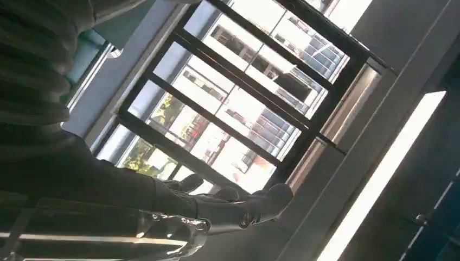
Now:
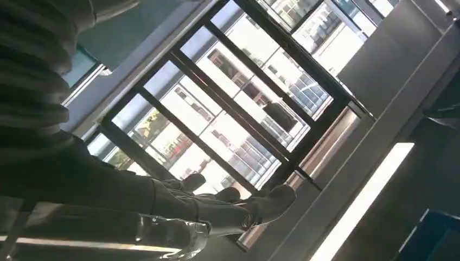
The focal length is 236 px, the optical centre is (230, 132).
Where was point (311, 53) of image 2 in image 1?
[321, 12]
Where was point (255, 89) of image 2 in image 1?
[264, 62]
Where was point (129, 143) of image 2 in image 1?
[148, 131]
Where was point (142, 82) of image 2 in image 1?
[151, 67]
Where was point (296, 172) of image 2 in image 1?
[317, 139]
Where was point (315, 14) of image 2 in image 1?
out of view
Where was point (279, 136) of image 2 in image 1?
[294, 106]
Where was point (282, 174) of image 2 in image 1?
[303, 143]
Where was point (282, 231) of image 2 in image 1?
[309, 199]
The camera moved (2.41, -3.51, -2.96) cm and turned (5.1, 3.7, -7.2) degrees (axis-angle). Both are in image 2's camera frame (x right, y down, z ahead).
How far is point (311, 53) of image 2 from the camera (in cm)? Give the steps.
Match in image 1: (321, 12)
Lens distortion: small
With the camera's turn undone = (321, 12) rotated by (-5.1, -3.7, 7.2) degrees = (313, 50)
Shift in y = 50 − 53 = -3 px, too small to triangulate
Estimated depth ≈ 317.2 cm
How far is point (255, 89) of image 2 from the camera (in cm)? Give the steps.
Match in image 1: (264, 62)
Lens distortion: small
With the camera's turn undone = (264, 62) rotated by (-5.1, -3.7, 7.2) degrees = (255, 88)
Shift in y = 88 − 89 = -1 px, too small to triangulate
Estimated depth ≈ 309.6 cm
